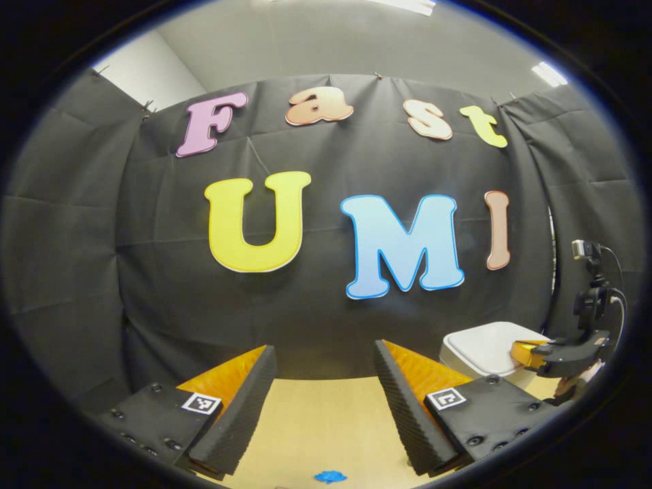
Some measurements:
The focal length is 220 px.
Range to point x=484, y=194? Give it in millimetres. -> It's 630 mm away.
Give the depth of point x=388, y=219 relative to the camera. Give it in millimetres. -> Roughly 621 mm.
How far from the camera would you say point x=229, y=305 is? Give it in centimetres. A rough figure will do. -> Maybe 61 cm.
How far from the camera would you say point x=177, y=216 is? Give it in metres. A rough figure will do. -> I'd estimate 0.61 m.
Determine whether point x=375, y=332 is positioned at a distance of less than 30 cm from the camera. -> no
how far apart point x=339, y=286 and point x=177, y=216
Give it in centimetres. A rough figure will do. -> Roughly 60 cm in a straight line.
